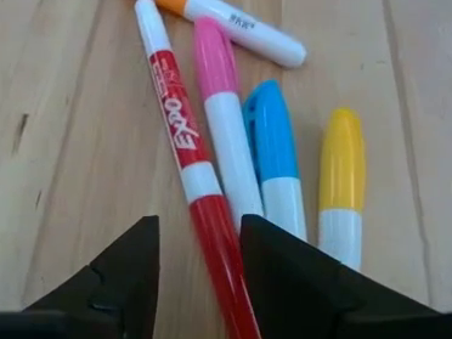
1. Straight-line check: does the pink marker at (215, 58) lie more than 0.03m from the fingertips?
Yep
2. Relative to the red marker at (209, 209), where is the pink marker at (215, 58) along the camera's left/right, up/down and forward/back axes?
0.005m right, 0.052m up, 0.024m forward
